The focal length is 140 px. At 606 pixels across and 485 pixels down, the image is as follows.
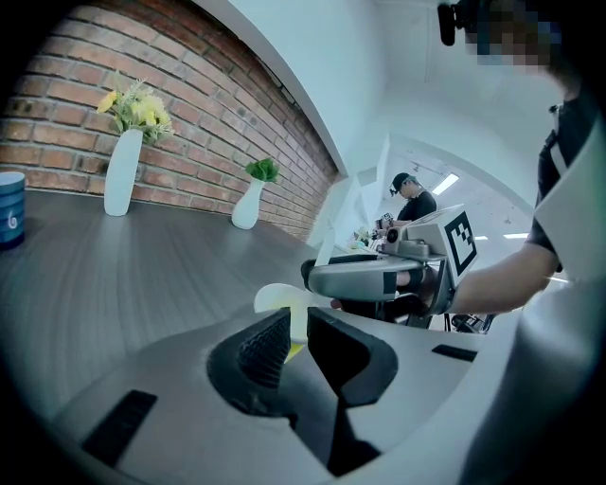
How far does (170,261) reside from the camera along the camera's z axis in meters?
0.200

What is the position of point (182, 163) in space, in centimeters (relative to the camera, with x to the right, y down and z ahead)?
(-42.2, -26.9, 38.0)

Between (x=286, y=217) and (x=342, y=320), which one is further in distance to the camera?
(x=286, y=217)

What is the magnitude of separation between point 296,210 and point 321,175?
1.305 ft

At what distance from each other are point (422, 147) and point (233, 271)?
2022mm

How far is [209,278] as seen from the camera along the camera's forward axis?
0.220m

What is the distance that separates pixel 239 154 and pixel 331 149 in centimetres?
71.9

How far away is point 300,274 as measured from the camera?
404mm

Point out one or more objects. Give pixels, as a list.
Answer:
- person (413, 197)

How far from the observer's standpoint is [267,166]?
18.99 inches

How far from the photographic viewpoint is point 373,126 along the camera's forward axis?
1.224 metres

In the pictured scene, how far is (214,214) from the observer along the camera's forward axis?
558 millimetres

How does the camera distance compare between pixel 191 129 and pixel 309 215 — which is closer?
pixel 191 129

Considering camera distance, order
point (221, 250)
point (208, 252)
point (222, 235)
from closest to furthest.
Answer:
1. point (208, 252)
2. point (221, 250)
3. point (222, 235)

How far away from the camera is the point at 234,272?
0.273 metres

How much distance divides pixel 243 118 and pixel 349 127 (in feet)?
2.883

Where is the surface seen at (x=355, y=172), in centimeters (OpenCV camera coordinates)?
(53.9, -67.4, 131.9)

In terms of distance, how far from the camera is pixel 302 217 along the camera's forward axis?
4.123 ft
